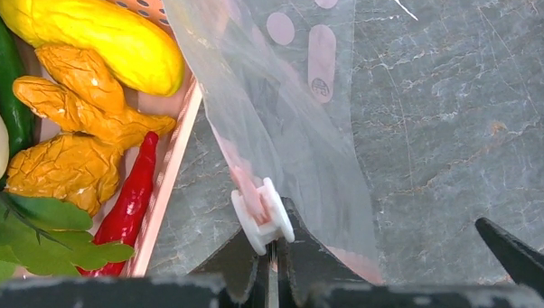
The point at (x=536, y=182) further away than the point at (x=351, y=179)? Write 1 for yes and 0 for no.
1
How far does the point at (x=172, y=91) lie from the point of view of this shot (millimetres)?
269 mm.
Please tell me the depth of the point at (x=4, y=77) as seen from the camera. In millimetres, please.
244 mm.
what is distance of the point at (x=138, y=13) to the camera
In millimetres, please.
270 mm.
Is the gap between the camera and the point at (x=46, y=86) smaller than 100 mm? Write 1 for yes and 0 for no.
0
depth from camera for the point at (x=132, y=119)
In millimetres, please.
262 mm.
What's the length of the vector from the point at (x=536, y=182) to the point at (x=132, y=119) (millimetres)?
392 mm.
